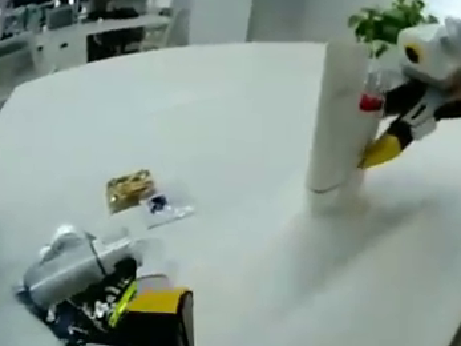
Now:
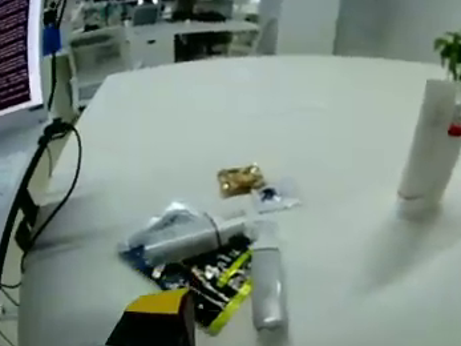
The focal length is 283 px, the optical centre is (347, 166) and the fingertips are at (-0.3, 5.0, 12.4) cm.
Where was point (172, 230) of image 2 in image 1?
[57, 262]
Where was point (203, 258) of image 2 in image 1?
[92, 293]
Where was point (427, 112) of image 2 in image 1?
[331, 83]
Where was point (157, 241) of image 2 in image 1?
[42, 278]
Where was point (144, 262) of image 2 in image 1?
[36, 305]
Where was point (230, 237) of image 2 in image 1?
[115, 264]
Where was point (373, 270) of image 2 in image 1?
[285, 287]
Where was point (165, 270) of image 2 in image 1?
[58, 312]
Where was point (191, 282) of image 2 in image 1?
[84, 324]
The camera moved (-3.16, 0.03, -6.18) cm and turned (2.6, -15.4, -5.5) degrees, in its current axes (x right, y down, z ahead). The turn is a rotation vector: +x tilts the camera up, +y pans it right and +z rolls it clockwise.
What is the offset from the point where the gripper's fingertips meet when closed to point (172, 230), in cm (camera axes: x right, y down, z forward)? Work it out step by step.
Same point in image 1: (57, 262)
Lens distortion: too large to triangulate
Depth by eye ~ 24.5 cm
Right of the camera ~ -18.0 cm
Down from the camera ~ 6.6 cm
From the fingertips = (right, down, depth) - fingertips = (-18.0, 6.6, 24.5) - (-0.3, 5.0, 12.4) = (-17.7, 1.6, 12.1) cm
Between the fingers? no
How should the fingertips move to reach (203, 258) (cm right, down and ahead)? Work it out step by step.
Same point in image 1: (92, 293)
Lens distortion: too large to triangulate
Depth by eye ~ 25.7 cm
Right of the camera ~ -14.9 cm
Down from the camera ~ 9.7 cm
From the fingertips = (right, down, depth) - fingertips = (-14.9, 9.7, 25.7) - (-0.3, 5.0, 12.4) = (-14.6, 4.7, 13.3) cm
Between the fingers? no
